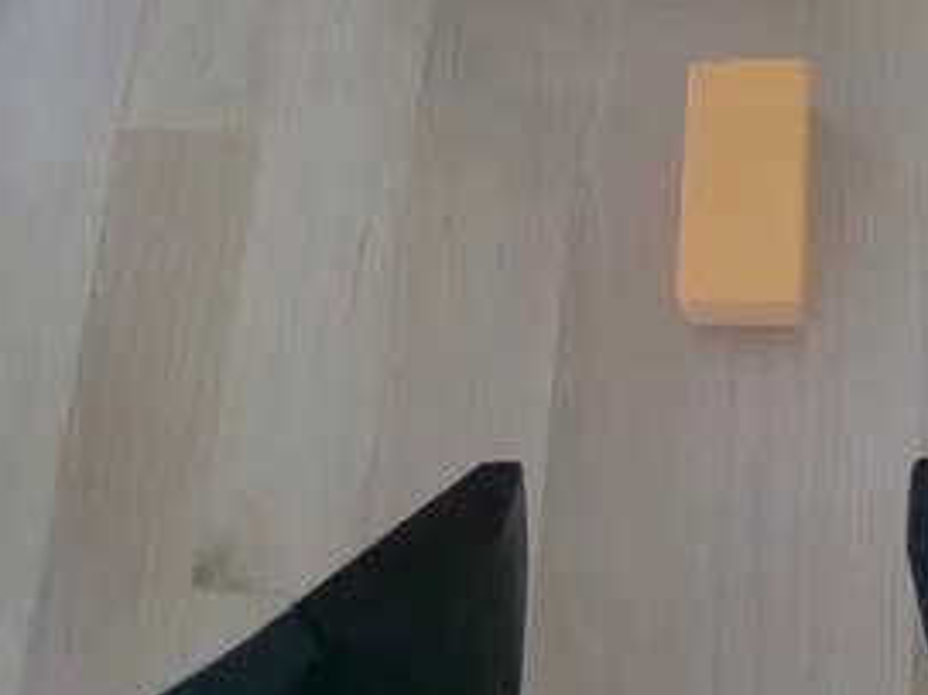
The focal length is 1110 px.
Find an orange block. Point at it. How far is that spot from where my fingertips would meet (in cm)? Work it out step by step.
Where the fingertips would meet: pixel (734, 523), depth: about 10.9 cm
Orange block: pixel (748, 114), depth: about 26.4 cm
Ahead = object depth - fingertip depth = 26.4 - 10.9 = 15.5 cm
Right of the fingertips: about 1.8 cm
Down from the fingertips: about -7.1 cm
Straight-line distance = sqrt(ahead^2 + right^2 + down^2) = sqrt(15.5^2 + 1.8^2 + (-7.1)^2) = 17.1 cm
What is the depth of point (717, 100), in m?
0.266
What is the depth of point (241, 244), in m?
0.314
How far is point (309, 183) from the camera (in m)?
0.314
